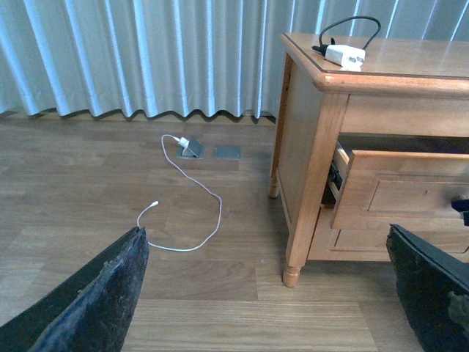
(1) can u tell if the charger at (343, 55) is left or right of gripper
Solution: Right
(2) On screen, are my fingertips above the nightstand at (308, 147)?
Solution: No
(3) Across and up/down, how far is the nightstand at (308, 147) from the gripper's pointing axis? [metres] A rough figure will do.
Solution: 0.12 m to the right, 0.13 m down
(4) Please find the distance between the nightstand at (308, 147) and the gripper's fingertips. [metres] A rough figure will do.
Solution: 0.43 m
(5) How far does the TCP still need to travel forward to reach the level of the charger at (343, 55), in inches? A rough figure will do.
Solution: 15 in
